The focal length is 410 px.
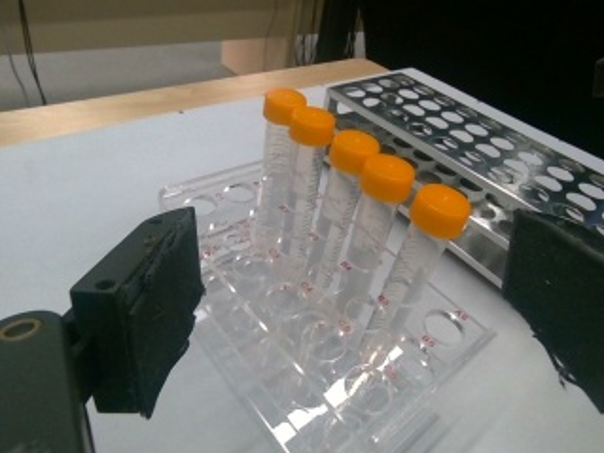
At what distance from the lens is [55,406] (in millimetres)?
46

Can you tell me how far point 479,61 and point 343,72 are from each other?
2.464 ft

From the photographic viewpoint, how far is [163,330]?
7.6 cm

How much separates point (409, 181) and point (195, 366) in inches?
5.76

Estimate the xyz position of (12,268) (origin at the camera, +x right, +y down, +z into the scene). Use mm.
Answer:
(-174, 25, 248)

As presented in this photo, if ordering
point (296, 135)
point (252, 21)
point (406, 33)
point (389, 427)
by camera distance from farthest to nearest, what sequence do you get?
point (252, 21) > point (406, 33) > point (296, 135) > point (389, 427)

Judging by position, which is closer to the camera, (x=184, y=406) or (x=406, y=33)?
(x=184, y=406)

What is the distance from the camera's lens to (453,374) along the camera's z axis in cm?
15.5

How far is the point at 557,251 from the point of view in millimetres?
80

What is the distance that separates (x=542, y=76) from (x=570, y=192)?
97.7 cm

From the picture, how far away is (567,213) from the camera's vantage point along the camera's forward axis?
0.247 m

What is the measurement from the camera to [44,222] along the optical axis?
0.921 ft

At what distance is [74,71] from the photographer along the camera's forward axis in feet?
6.804

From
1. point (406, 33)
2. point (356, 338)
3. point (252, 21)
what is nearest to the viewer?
point (356, 338)

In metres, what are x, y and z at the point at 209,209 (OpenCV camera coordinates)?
(-0.047, -0.009, 0.211)

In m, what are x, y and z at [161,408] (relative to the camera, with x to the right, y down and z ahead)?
(-0.068, 0.088, 0.199)

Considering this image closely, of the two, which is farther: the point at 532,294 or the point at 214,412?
the point at 214,412

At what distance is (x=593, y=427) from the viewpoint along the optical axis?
8.71 inches

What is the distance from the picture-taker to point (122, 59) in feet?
7.447

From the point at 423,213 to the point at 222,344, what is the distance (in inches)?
5.41

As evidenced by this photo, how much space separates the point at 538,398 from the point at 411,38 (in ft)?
4.541

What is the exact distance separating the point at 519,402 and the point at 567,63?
3.490 ft

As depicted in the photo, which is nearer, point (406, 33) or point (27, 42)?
point (27, 42)
